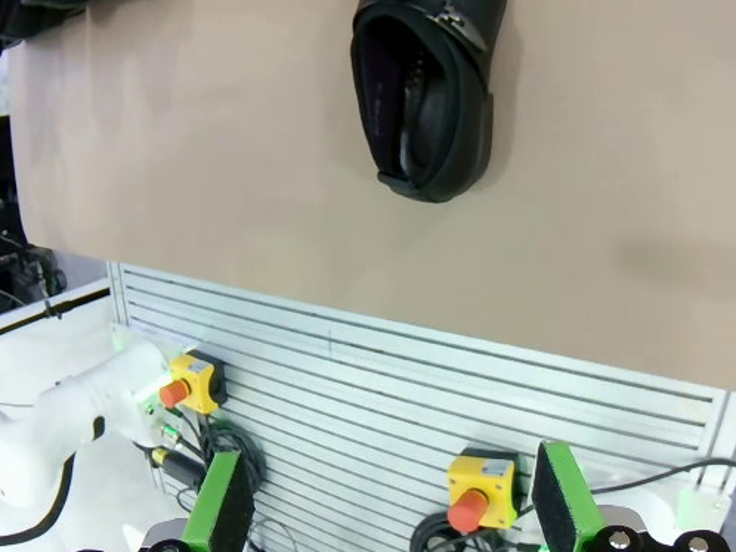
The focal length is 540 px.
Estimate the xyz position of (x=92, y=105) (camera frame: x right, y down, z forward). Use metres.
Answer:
(-0.371, -0.234, 0.637)

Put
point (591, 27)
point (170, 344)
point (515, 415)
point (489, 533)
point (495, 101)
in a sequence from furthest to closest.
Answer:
point (170, 344) → point (489, 533) → point (515, 415) → point (495, 101) → point (591, 27)

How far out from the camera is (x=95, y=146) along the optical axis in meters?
0.656

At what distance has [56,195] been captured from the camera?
2.438ft

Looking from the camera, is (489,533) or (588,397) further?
(489,533)

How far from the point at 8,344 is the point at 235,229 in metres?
0.815

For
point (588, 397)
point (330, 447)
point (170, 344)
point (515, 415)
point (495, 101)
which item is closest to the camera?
point (495, 101)

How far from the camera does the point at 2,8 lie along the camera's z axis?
1.432ft

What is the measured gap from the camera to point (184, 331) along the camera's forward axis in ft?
2.880

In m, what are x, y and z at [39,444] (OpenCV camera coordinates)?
(-0.498, 0.246, 0.676)

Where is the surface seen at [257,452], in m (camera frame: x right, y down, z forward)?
(-0.188, 0.296, 0.863)

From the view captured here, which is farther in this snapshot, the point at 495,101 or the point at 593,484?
the point at 593,484

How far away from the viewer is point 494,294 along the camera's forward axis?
0.424m

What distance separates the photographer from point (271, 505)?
89.1 centimetres

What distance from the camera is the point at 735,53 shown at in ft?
0.909

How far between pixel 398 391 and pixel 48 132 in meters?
0.659

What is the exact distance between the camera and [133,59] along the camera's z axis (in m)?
0.570

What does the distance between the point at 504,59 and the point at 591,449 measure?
42.9 cm

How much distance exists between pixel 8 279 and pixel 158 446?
2697 mm

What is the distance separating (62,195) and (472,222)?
0.642 m

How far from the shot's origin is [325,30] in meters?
0.434

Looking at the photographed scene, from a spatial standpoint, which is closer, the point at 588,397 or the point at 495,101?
the point at 495,101

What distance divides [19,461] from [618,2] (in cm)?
87.3
